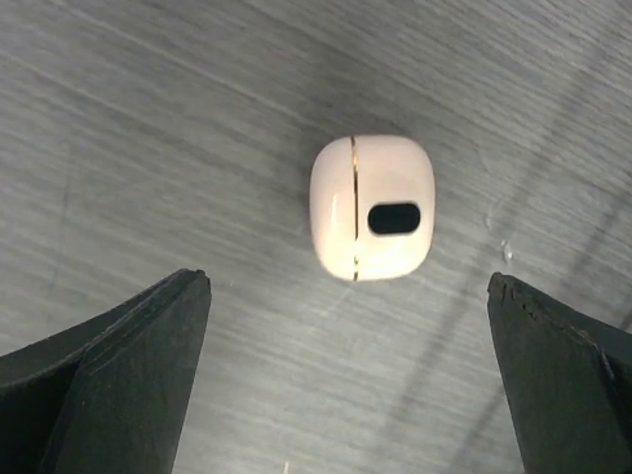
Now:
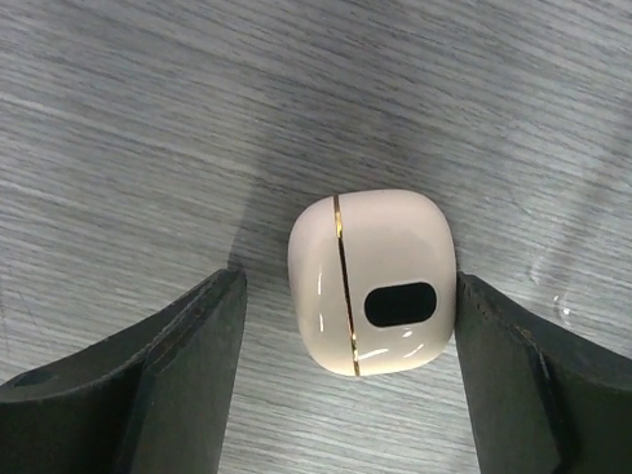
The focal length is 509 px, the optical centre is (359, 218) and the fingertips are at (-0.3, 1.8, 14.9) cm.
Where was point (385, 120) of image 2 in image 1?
[393, 86]
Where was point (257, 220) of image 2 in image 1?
[288, 152]
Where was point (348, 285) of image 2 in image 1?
[357, 201]
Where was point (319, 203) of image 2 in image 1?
[339, 141]
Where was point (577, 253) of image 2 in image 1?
[521, 208]
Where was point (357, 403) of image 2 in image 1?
[341, 317]
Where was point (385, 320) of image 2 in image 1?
[382, 229]
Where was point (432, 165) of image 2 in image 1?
[423, 125]
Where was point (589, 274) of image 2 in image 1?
[529, 226]
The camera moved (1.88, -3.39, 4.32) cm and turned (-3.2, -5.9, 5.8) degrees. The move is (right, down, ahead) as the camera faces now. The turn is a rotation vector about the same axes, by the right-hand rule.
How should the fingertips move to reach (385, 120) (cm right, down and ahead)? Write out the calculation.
Match in image 1: (393, 86)
Lens distortion: small
Without the rotation = (393, 86) rotated by (3.2, 5.9, -5.8) degrees = (432, 48)
Disparity in y = 48 − 120 = -72 px
Pixels from centre = 48 − 218 = -170 px
Depth = (focal length × move down − pixels from centre × move ahead) / disparity = (509 × (-3.39) − (-170) × 4.32) / (-72) = (-1725.51 − (-734.4)) / (-72) = -991.11 / (-72) = 13.8 cm
Right of the camera = (x − centre x) × depth / focal length = (385 − 359) × 13.8 / 509 = 0.7 cm
Down from the camera = (y − centre y) × depth / focal length = (120 − 218) × 13.8 / 509 = -2.7 cm
Offset = (right, down, depth) − fingertips = (0.7, -2.7, 13.8) − (-0.3, 1.8, 14.9) = (1.0, -4.5, -1.1) cm
Between the fingers? no
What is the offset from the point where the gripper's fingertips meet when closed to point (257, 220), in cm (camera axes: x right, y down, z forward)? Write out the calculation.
Match in image 1: (288, 152)
Lens distortion: small
Without the rotation = (288, 152) rotated by (3.2, 5.9, -5.8) degrees = (333, 129)
Disparity in y = 129 − 220 = -91 px
Pixels from centre = 129 − 218 = -89 px
Depth = (focal length × move down − pixels from centre × move ahead) / disparity = (509 × (-3.39) − (-89) × 4.32) / (-91) = (-1725.51 − (-384.48)) / (-91) = -1341.03 / (-91) = 14.7 cm
Right of the camera = (x − centre x) × depth / focal length = (257 − 359) × 14.7 / 509 = -2.9 cm
Down from the camera = (y − centre y) × depth / focal length = (220 − 218) × 14.7 / 509 = 0.1 cm
Offset = (right, down, depth) − fingertips = (-2.9, 0.1, 14.7) − (-0.3, 1.8, 14.9) = (-2.6, -1.7, -0.2) cm
Between the fingers? maybe
